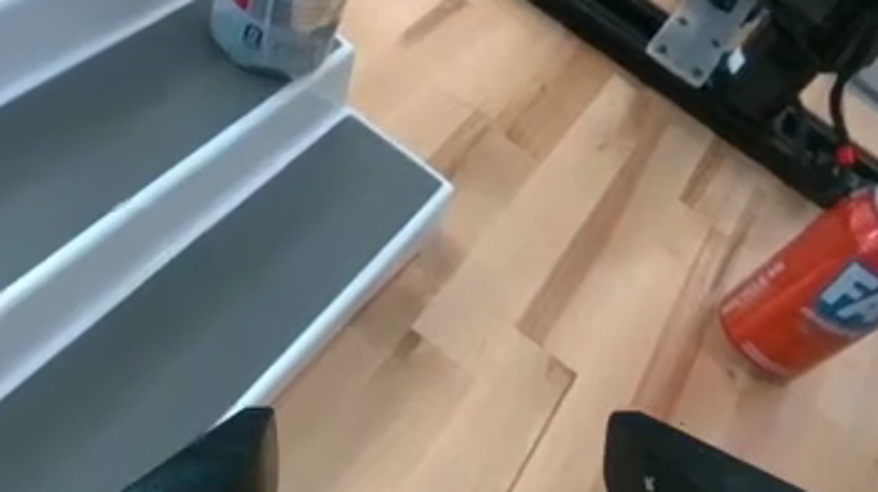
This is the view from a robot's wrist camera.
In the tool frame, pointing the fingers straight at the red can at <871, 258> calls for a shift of 9.4 inches to the right and 2.3 inches down.
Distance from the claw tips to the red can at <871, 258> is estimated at 14.9 inches.
